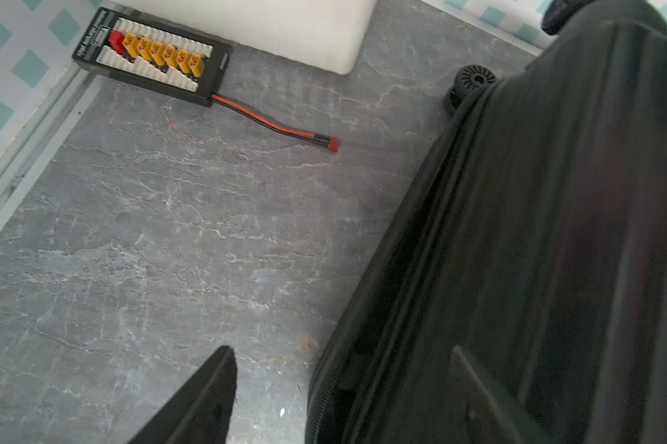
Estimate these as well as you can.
How big is the gap between the gripper tips and the black connector board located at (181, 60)?
A. 34 cm
B. 54 cm
A
